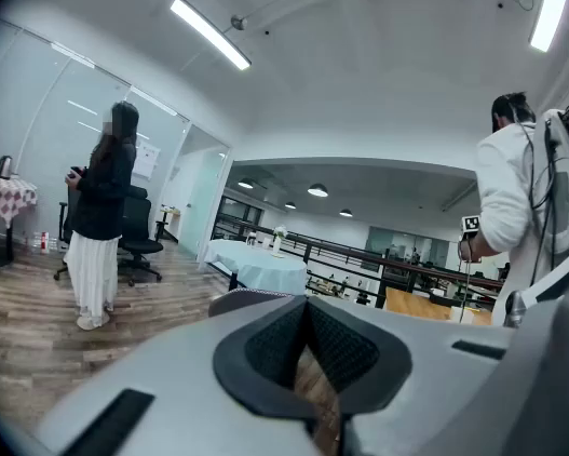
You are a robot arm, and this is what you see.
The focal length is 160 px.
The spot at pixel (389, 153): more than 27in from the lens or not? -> yes
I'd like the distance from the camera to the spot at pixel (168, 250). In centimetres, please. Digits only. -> 308.3
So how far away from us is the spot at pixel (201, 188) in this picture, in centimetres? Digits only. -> 324.8
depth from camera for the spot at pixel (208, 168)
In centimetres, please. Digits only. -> 322.0
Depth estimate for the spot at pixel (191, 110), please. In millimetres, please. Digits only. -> 2171
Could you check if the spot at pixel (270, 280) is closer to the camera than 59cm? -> no
